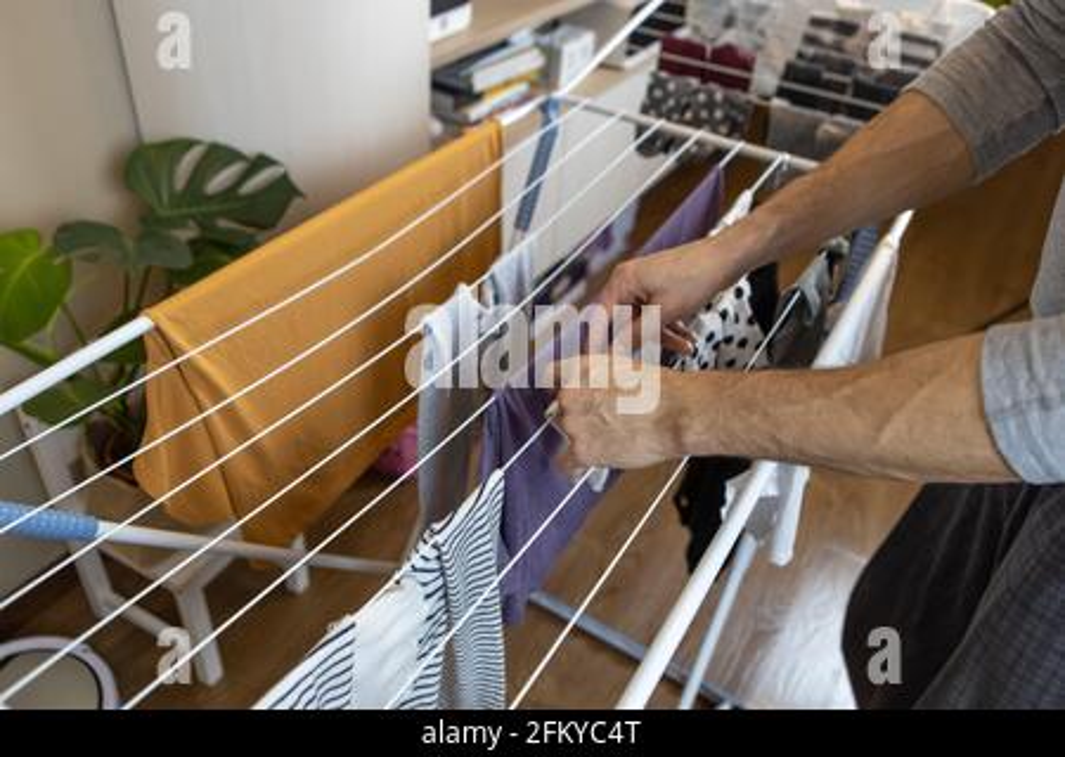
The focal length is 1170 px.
### What's the 3D distance the yellow towel seen at (297, 337) to the striped cloth seen at (417, 628)? Spell it out.
Four hundred twelve millimetres.

### Distance from camera: which is greater, the yellow towel or the striped cloth?
The yellow towel.

